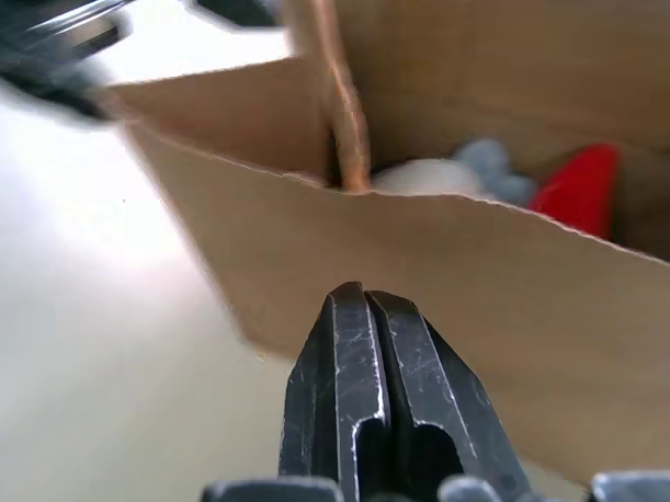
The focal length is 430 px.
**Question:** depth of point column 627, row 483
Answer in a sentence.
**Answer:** Point column 627, row 483 sits 48 millimetres from the camera.

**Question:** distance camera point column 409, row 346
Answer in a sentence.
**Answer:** From the viewpoint of this photo, point column 409, row 346 is 67 millimetres away.

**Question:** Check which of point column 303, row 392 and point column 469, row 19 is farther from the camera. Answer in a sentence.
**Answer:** Comparing how far point column 303, row 392 and point column 469, row 19 are from the camera, the farther is point column 469, row 19.

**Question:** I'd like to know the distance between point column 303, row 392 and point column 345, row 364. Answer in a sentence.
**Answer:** The vector from point column 303, row 392 to point column 345, row 364 has a length of 7 millimetres.

